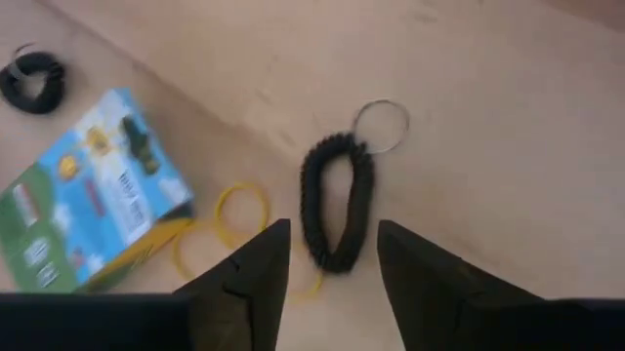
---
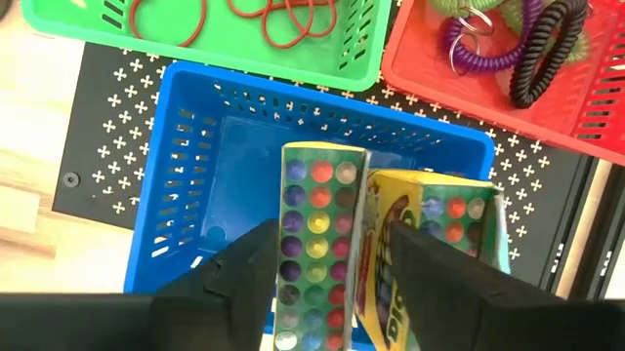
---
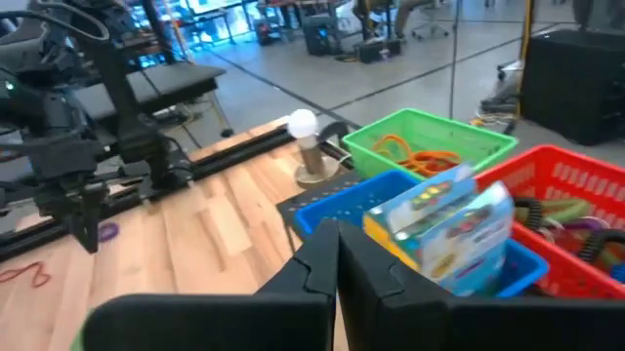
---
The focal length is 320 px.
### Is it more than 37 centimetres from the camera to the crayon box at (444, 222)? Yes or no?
No

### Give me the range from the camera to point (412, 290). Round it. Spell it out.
Six centimetres

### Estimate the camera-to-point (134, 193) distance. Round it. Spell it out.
Seventy-six centimetres

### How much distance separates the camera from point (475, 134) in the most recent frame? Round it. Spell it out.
Thirty-five centimetres

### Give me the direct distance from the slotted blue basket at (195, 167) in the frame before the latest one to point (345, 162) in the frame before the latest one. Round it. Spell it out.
Eleven centimetres

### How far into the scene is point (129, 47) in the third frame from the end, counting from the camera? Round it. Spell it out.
Nineteen centimetres

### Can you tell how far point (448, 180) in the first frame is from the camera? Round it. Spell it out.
Thirteen centimetres

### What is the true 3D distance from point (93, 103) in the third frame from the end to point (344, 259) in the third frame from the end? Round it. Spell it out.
Eighteen centimetres

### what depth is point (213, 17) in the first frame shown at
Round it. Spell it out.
Seventeen centimetres

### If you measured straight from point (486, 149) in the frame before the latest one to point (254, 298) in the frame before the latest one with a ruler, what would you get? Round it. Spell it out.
Twelve centimetres

